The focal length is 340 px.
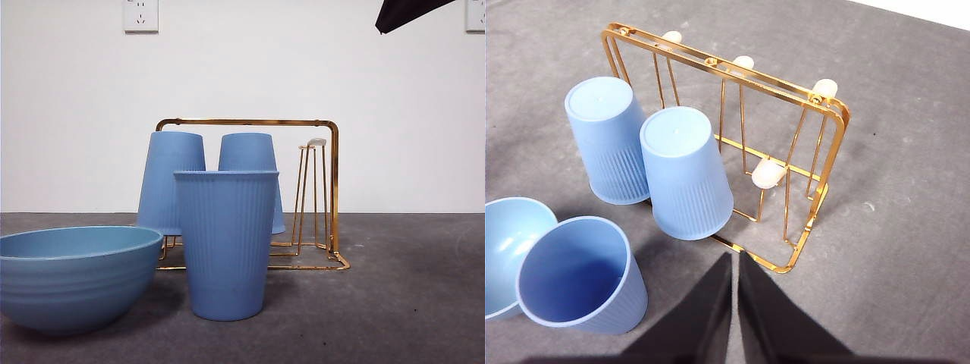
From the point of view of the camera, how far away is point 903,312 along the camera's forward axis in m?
0.325

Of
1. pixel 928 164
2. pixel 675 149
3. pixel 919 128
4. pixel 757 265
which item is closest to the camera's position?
pixel 757 265

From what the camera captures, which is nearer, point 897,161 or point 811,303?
point 811,303

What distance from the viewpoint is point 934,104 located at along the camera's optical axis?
469 millimetres

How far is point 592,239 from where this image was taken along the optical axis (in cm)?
29.8

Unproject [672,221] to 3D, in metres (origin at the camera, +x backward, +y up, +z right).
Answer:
(-0.315, -0.038, -0.056)

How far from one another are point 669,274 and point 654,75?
1.056 ft

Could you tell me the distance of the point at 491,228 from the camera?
0.356m

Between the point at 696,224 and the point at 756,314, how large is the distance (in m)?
0.239

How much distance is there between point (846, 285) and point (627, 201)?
0.779 feet

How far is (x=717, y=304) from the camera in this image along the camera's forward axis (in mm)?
85

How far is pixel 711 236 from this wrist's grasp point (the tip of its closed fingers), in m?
0.258

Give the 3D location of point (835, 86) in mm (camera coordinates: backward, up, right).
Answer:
(-293, 80, 87)

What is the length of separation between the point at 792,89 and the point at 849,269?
197mm

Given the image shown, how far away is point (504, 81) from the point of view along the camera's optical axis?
21.45 inches

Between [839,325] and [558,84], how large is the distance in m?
0.512

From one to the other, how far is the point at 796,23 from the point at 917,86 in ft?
0.756

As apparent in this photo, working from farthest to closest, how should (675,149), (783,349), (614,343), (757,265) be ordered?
(614,343), (675,149), (757,265), (783,349)

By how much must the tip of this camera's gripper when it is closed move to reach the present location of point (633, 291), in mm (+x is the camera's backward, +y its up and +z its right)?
(-154, -60, -81)

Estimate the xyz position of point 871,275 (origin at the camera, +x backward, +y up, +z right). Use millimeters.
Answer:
(-345, -95, 138)

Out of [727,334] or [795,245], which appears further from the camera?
[795,245]

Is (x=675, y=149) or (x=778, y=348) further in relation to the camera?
(x=675, y=149)

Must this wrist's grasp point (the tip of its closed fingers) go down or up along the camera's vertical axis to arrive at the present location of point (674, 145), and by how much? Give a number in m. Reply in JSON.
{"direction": "up", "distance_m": 0.057}

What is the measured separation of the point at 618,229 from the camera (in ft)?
0.893

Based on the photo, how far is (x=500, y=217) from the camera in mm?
354

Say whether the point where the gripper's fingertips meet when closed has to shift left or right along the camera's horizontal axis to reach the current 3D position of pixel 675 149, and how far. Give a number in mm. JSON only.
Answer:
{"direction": "left", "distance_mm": 45}

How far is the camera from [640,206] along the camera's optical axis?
15.92 inches
